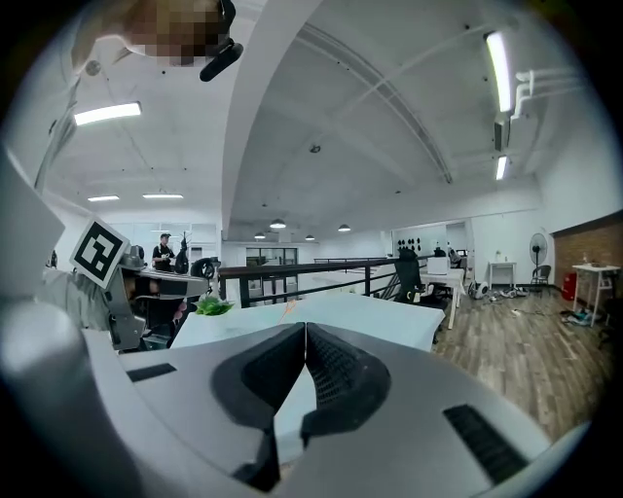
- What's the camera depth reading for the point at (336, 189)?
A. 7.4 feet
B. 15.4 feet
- B
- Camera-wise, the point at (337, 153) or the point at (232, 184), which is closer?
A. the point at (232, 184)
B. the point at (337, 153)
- A
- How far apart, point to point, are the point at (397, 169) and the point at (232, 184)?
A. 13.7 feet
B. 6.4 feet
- A
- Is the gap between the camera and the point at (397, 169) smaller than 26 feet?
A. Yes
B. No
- A
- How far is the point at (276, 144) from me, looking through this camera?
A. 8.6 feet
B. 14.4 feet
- A
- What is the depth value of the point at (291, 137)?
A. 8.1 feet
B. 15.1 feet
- A
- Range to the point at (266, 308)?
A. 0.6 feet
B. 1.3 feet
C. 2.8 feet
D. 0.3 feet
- C
